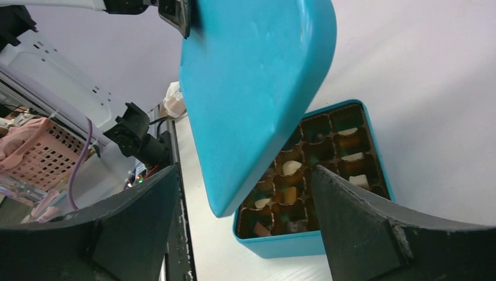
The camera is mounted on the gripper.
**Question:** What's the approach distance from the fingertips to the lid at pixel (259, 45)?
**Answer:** 36 mm.

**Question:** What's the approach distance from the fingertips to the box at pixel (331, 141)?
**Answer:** 132 mm.

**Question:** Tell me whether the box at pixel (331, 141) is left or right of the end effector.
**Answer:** Right.

